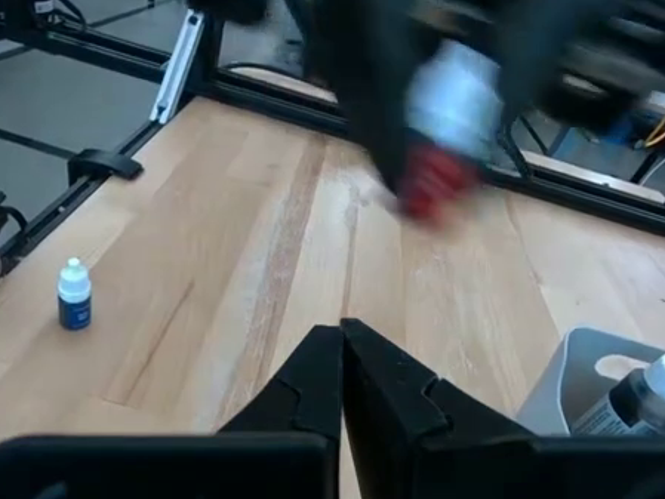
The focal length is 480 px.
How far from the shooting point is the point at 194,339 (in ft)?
0.991

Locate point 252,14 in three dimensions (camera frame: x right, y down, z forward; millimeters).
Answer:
(-32, -92, 185)

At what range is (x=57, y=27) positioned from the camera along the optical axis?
1.983ft

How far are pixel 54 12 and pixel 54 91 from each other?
6.686 feet

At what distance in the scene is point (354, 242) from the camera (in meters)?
0.450

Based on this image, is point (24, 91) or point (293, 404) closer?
point (293, 404)

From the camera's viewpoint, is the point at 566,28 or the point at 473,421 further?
the point at 566,28

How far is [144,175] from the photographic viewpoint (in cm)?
43.7

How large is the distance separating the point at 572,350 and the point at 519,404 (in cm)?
7.0

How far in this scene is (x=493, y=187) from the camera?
65.5 centimetres

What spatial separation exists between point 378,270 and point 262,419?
36.8cm

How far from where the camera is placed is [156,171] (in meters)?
0.448

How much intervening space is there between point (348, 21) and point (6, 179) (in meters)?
1.912

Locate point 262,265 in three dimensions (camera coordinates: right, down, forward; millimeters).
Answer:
(-57, 13, 384)

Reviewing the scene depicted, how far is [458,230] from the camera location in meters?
0.527

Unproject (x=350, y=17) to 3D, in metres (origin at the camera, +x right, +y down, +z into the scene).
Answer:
(0.005, -0.071, 0.148)

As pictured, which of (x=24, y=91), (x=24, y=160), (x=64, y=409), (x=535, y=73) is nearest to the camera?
(x=535, y=73)

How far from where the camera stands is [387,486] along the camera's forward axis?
0.236 ft

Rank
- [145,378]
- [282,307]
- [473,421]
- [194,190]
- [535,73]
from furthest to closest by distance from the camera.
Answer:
[194,190]
[282,307]
[145,378]
[535,73]
[473,421]

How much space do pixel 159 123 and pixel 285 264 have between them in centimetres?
25.8

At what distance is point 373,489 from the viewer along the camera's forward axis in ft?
0.259

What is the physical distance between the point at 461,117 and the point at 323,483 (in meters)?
0.117

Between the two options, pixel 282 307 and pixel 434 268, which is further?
pixel 434 268
